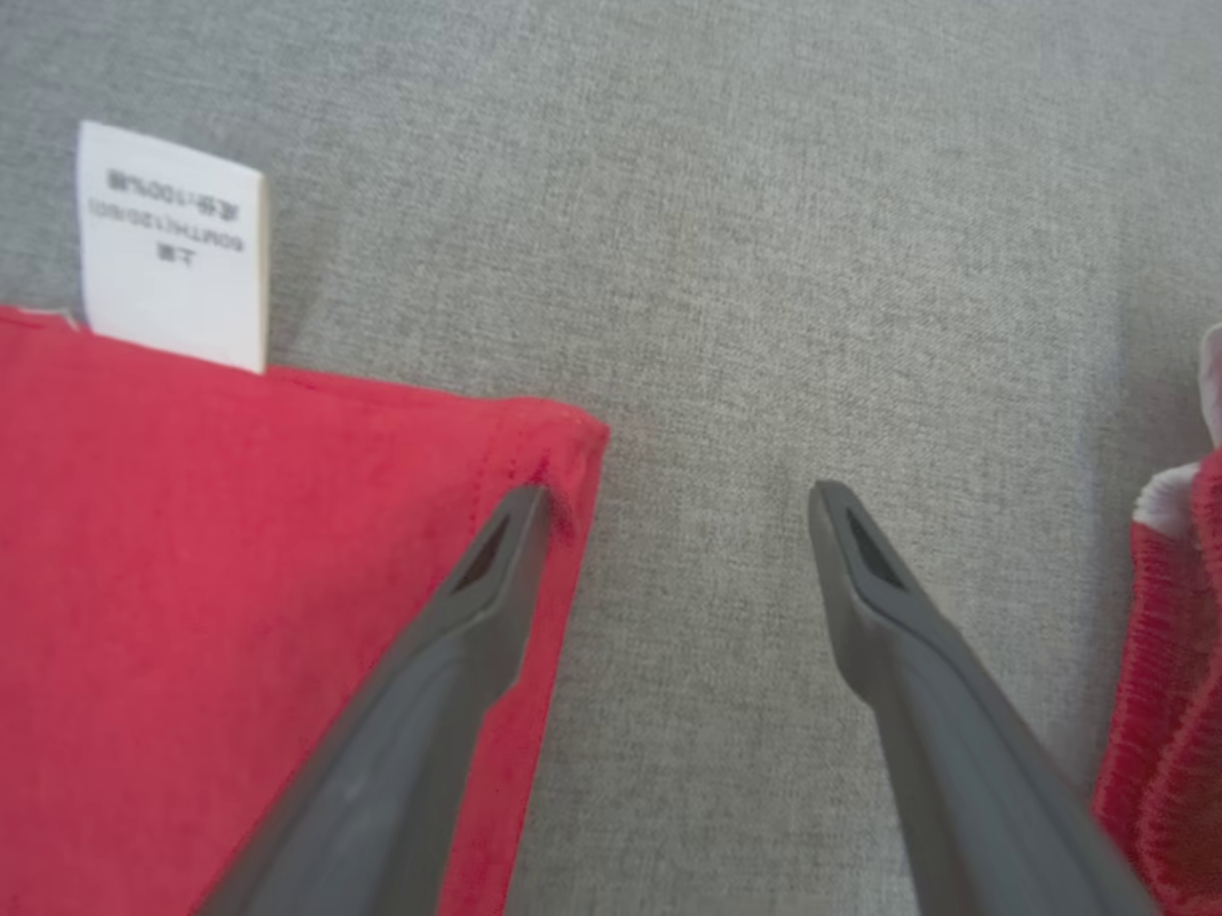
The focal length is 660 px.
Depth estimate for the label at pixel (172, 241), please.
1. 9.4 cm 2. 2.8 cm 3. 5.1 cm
1
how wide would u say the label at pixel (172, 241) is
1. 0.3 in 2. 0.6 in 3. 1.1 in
3
